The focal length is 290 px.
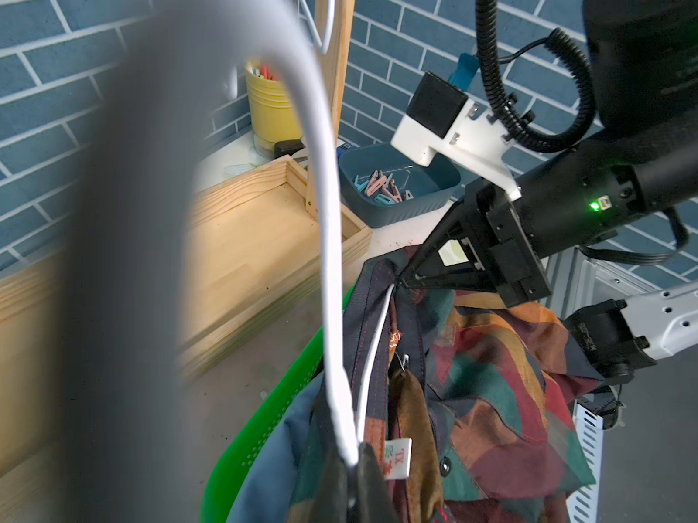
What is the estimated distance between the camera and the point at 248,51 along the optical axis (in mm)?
79

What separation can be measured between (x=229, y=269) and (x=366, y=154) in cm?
36.1

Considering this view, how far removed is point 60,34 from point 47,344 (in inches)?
14.58

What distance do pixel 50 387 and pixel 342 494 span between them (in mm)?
457

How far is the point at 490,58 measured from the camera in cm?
15.8

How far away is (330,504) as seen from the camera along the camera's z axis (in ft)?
0.203

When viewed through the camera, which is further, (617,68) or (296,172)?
(296,172)

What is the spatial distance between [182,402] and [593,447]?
56.7 cm

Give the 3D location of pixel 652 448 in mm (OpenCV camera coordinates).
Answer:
(450, 258, 414)

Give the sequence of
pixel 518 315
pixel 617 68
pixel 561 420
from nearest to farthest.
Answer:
pixel 617 68
pixel 561 420
pixel 518 315

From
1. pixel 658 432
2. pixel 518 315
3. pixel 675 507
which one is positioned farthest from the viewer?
pixel 658 432

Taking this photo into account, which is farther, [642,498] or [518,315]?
[642,498]

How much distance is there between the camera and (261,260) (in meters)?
0.489

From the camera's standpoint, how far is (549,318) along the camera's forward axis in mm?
337

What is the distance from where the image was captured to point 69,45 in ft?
1.325

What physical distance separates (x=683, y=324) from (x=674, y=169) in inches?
11.19

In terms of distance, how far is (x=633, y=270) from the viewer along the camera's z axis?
0.604m

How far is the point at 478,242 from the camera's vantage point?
7.85 inches

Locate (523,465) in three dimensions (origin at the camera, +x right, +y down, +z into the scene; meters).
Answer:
(0.140, 0.153, 0.224)

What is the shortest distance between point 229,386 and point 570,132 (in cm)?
41.8

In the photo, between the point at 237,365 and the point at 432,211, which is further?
the point at 432,211

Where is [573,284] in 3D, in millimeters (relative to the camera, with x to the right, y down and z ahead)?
(438, 44, 567)

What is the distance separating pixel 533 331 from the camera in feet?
1.100
